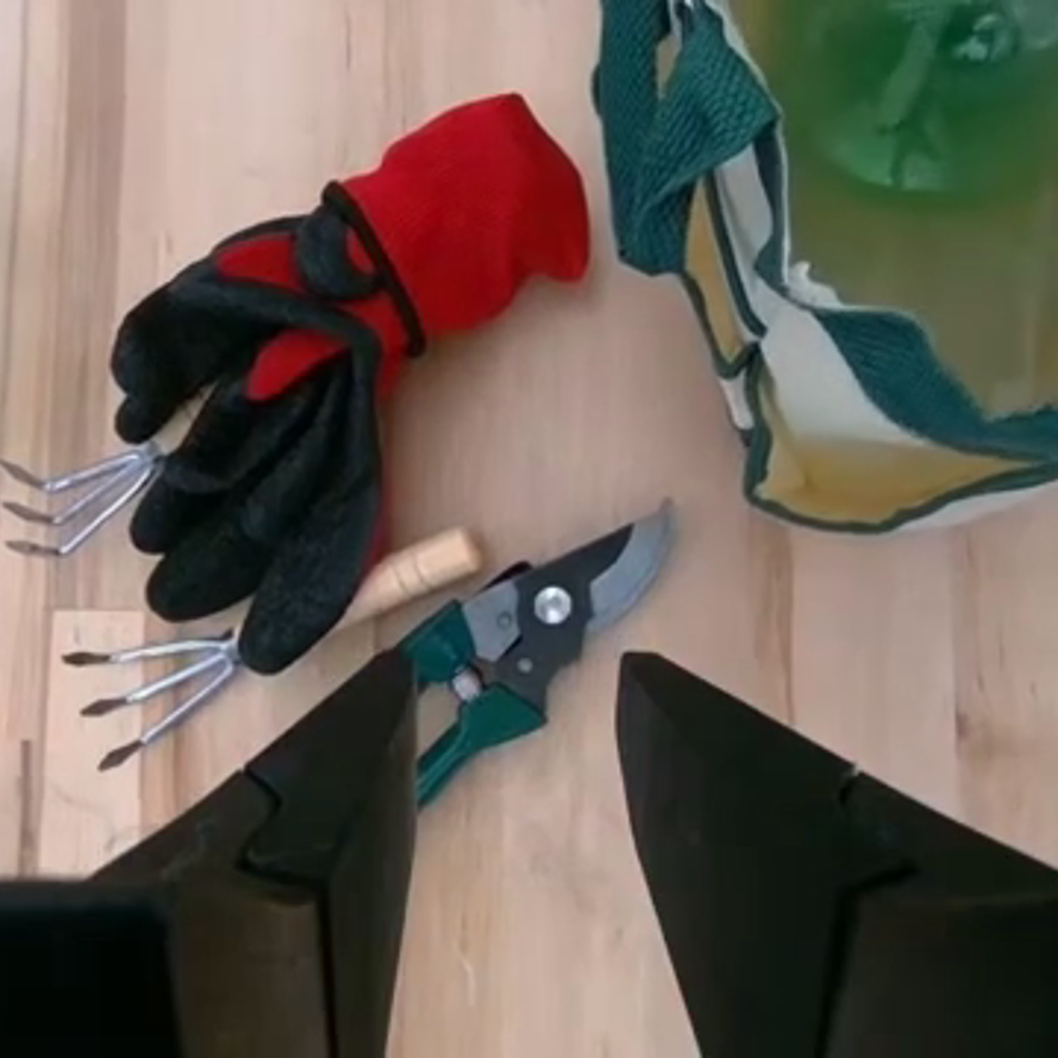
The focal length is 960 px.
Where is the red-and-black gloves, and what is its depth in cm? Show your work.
Location: (312, 383)
Endpoints: (145, 592), (496, 95)
Size in the image = sqrt((496 - 145)^2 + (592 - 95)^2) = 608 px
True size ≈ 20.2 cm
Distance = focal length * true size / size in the image = 960 * 20.2 / 608 = 31.9 cm
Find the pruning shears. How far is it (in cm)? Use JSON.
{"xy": [515, 636], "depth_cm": 31.4}
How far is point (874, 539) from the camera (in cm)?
29.7
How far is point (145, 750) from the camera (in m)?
0.36
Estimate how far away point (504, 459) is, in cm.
33.0
